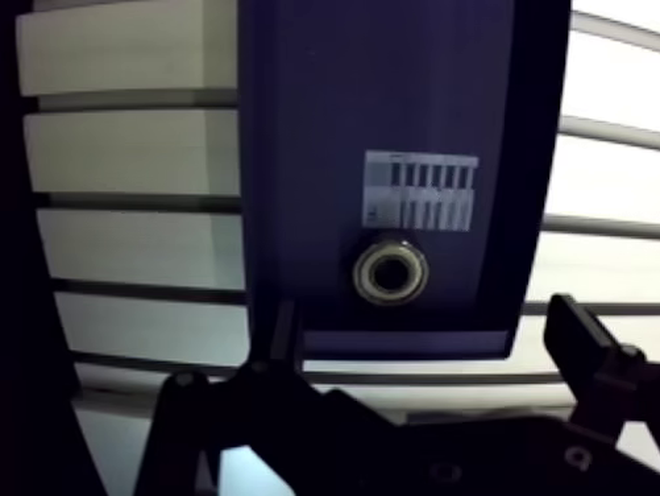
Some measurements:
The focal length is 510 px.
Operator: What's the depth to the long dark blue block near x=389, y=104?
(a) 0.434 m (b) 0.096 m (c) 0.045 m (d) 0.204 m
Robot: d
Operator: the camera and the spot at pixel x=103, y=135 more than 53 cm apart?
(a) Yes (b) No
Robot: b
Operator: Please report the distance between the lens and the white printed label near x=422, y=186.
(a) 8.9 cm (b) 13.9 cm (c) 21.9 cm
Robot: c
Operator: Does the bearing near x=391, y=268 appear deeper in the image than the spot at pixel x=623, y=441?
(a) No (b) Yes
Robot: a
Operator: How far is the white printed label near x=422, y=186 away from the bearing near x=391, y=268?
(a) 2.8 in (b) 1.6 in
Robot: b
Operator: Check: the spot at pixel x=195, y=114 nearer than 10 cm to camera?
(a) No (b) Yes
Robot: a
